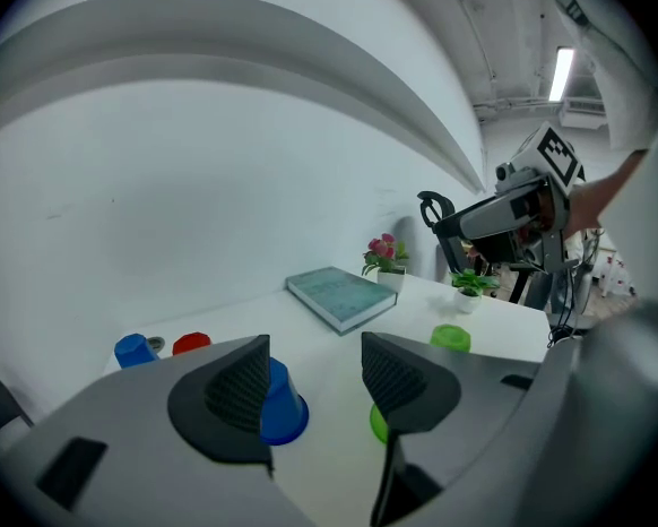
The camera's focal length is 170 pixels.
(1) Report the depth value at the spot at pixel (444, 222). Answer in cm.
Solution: I'd say 20.2cm.
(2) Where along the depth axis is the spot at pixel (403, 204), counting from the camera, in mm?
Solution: It's about 809mm away.
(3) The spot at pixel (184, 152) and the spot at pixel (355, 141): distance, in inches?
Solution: ~21.2in
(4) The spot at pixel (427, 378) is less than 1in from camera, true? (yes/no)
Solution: No.
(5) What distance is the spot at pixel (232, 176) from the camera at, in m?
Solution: It's 0.331m away.
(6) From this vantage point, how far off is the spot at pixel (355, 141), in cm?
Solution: About 53.6cm from the camera.
